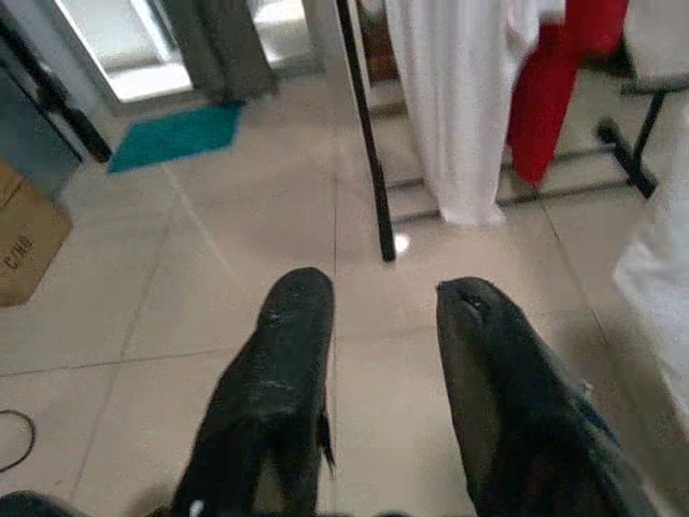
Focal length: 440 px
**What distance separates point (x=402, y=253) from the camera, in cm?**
about 109.4cm

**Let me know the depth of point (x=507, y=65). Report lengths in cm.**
about 77.9cm

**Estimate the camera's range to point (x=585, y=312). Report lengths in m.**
about 0.905m

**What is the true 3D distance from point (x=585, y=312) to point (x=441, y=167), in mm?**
about 444mm

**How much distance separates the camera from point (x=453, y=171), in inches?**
about 40.0in

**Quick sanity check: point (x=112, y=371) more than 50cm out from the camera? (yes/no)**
yes

